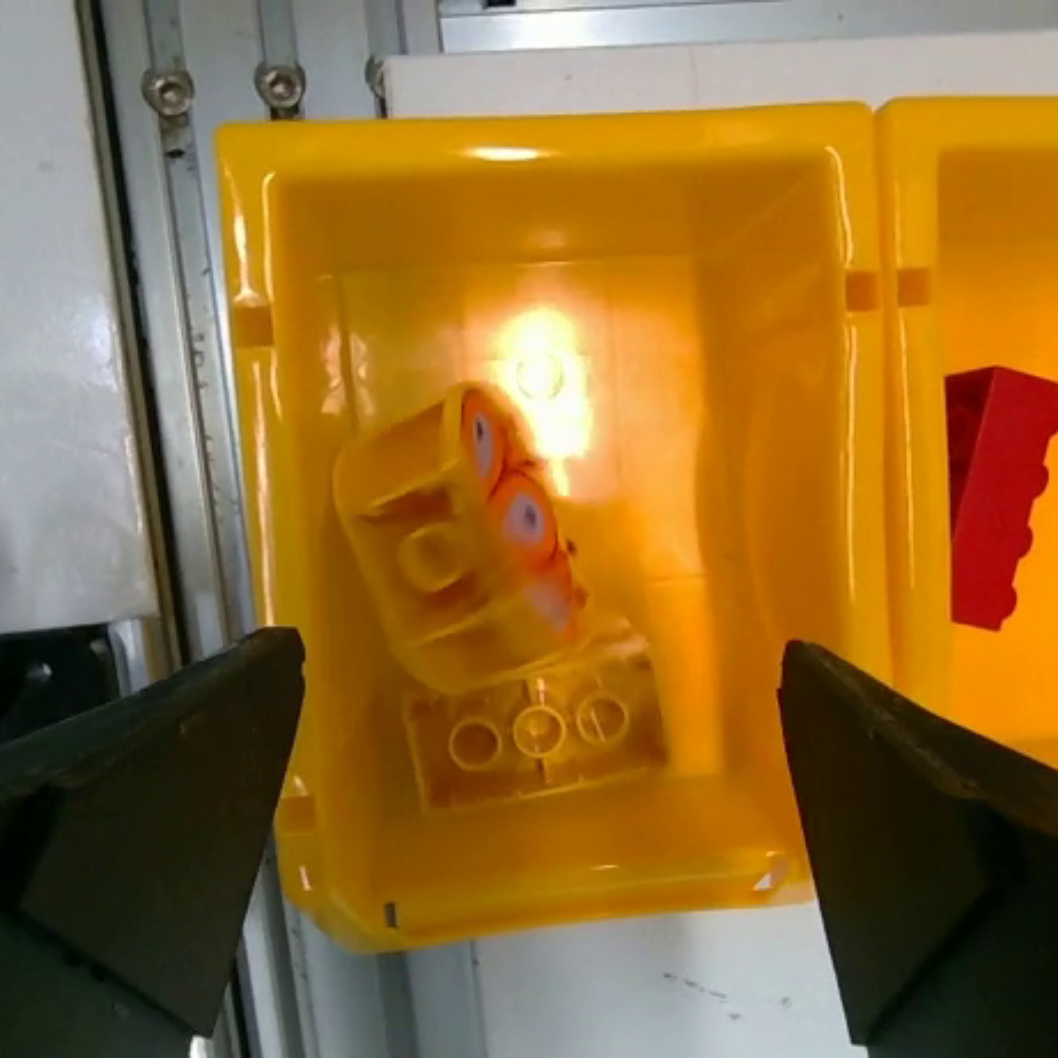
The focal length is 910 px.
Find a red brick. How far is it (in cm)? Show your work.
Pixel: (997, 492)
Opposite edges: (1005, 368), (1005, 620)
Size in pixels = 620 - 368 = 252 px
True size ≈ 6.2 cm
Depth = focal length · true size / size in pixels = 910 · 6.2 / 252 = 22.4 cm
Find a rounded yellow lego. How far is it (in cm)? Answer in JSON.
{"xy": [457, 540], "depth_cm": 19.0}
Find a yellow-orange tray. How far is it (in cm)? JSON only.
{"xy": [308, 893], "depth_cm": 17.6}
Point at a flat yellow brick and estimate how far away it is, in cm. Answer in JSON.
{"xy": [540, 730], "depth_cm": 22.2}
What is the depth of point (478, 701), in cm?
22.2
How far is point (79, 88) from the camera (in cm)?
21.8
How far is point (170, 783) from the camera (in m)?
0.10
